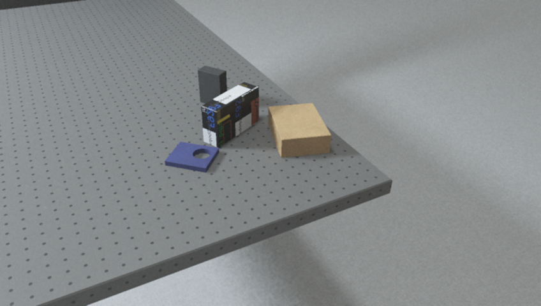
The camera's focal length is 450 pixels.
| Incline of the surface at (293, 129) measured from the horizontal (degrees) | 0 |
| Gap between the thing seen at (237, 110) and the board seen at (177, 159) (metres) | 0.012 |
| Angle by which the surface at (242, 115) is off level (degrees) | 90 |
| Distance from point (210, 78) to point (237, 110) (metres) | 0.127 |
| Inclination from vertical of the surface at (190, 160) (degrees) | 90 |
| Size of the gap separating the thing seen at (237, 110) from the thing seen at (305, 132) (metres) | 0.020 |
